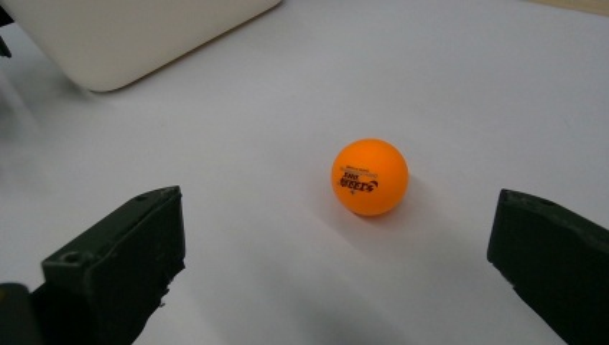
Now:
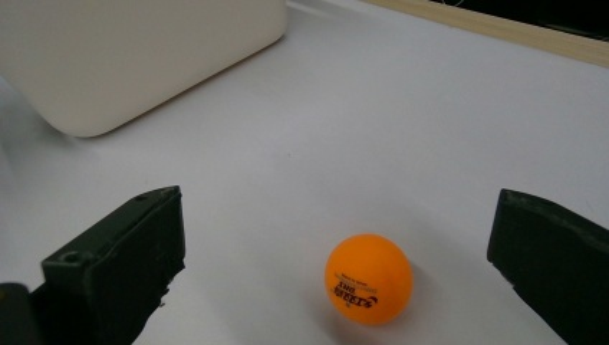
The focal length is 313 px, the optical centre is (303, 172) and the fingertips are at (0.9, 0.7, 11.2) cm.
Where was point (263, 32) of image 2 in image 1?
out of view
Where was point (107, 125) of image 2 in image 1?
[122, 80]
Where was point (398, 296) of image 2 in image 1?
[396, 187]
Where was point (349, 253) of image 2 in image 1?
[353, 151]
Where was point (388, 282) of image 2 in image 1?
[387, 173]
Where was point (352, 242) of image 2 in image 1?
[356, 144]
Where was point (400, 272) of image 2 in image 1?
[397, 164]
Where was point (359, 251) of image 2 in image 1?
[361, 148]
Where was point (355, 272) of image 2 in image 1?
[358, 163]
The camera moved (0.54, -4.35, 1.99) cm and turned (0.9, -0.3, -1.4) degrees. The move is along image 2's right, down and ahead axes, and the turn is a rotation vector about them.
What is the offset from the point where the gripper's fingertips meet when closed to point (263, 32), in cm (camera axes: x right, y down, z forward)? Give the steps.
Match in image 1: out of view, so can't triangulate
Estimated depth ≈ 31.0 cm
Right of the camera = (x − centre x) × depth ÷ focal length = (263 − 303) × 31.0 ÷ 313 = -4.0 cm
Down from the camera = (y − centre y) × depth ÷ focal length = (32 − 172) × 31.0 ÷ 313 = -13.9 cm
Offset = (right, down, depth) − fingertips = (-4.0, -13.9, 31.0) − (0.9, 0.7, 11.2) = (-4.9, -14.6, 19.8) cm
If I closed now, would that point be between the fingertips? no
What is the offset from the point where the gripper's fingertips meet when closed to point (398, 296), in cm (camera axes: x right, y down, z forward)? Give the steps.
Match in image 1: (396, 187)
Lens distortion: small
Corrected for the turn = (396, 187) rotated by (-0.9, 0.3, 1.4) degrees = (397, 194)
Shift in y = 194 − 296 = -102 px
Pixels from centre = 194 − 172 = 22 px
Depth = (focal length × move down − pixels from centre × move ahead) ÷ shift = (313 × (-4.35) − 22 × 1.99) ÷ (-102) = (-1361.55 − 43.78) ÷ (-102) = -1405.33 ÷ (-102) = 13.8 cm
Right of the camera = (x − centre x) × depth ÷ focal length = (398 − 303) × 13.8 ÷ 313 = 4.2 cm
Down from the camera = (y − centre y) × depth ÷ focal length = (296 − 172) × 13.8 ÷ 313 = 5.5 cm
Offset = (right, down, depth) − fingertips = (4.2, 5.5, 13.8) − (0.9, 0.7, 11.2) = (3.3, 4.8, 2.6) cm
If I closed now, would that point be between the fingertips? no
